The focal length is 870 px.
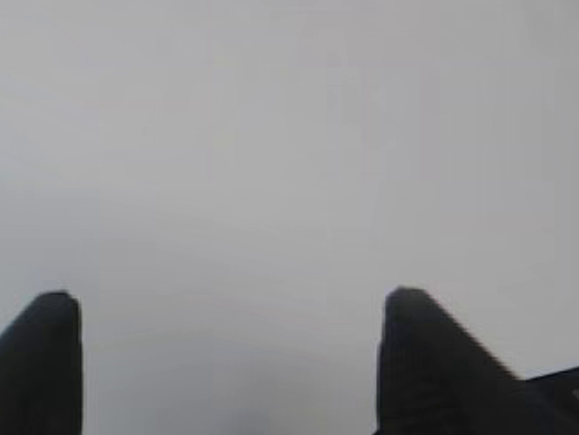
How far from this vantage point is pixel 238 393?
393mm

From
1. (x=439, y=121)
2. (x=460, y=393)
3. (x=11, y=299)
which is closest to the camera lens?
(x=460, y=393)

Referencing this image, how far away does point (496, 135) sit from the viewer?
0.410 meters

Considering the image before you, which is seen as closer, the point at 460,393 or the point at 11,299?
the point at 460,393

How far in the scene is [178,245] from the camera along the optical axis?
15.16 inches

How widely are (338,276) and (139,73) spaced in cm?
12.7

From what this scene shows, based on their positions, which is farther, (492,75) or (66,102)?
(492,75)

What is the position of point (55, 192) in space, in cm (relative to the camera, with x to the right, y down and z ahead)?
(-10.1, -1.0, 37.4)

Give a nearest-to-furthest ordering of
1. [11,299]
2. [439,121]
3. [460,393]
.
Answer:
[460,393] → [11,299] → [439,121]

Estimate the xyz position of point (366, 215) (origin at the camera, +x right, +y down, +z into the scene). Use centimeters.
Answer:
(3.5, -0.1, 40.0)

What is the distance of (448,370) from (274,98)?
0.987 feet

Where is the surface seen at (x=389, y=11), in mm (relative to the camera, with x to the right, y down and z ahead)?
(46, -94, 399)

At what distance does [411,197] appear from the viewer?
0.403 m

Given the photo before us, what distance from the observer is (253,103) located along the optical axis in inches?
15.30

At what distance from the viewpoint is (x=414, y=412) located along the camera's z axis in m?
0.106

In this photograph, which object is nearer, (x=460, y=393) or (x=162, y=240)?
(x=460, y=393)

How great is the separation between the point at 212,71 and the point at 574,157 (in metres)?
0.172

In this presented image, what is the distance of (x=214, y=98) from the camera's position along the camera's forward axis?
38.5 cm

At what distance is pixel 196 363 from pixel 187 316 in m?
0.020

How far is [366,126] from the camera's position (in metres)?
0.398

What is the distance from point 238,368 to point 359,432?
6.1cm

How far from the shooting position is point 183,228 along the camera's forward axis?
0.385 m

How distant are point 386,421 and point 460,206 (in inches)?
11.72
